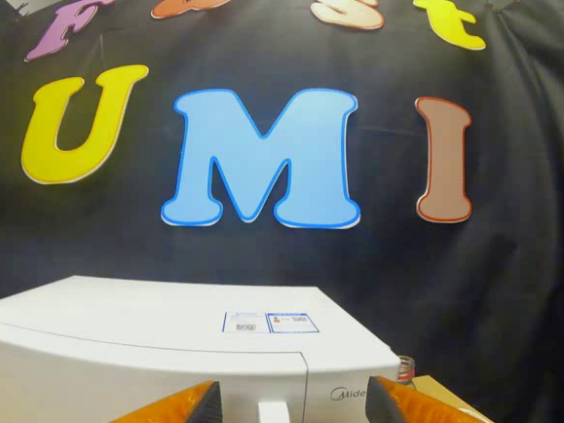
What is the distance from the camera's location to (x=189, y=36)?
0.611 m

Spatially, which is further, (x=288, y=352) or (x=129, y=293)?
(x=129, y=293)

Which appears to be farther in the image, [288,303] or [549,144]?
[549,144]

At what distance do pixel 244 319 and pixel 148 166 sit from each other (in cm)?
40.1

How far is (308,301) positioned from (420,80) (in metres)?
0.591

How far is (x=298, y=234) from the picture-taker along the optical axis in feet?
1.776

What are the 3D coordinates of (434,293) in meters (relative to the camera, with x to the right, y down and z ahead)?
(0.301, 0.177, 0.556)

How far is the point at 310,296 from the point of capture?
39.7 centimetres

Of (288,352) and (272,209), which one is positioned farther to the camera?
(272,209)

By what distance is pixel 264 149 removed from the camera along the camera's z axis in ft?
1.826

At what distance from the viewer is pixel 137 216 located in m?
0.541

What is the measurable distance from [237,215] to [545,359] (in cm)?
74.6

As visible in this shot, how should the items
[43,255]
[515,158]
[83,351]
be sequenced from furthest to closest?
[515,158] → [43,255] → [83,351]

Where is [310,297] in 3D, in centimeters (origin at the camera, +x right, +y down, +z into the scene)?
(3.6, 12.5, 39.0)

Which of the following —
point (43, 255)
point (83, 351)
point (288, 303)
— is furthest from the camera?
point (43, 255)

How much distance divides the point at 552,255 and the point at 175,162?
0.806m

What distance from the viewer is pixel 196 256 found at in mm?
536

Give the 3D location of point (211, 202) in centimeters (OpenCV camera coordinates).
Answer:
(-12.1, -2.1, 54.5)

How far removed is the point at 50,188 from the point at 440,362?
92.3 centimetres

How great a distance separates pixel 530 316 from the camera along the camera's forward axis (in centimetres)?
51.1

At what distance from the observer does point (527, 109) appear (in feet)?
1.958

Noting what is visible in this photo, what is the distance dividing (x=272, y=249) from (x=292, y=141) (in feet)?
0.727

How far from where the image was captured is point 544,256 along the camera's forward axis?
0.523m
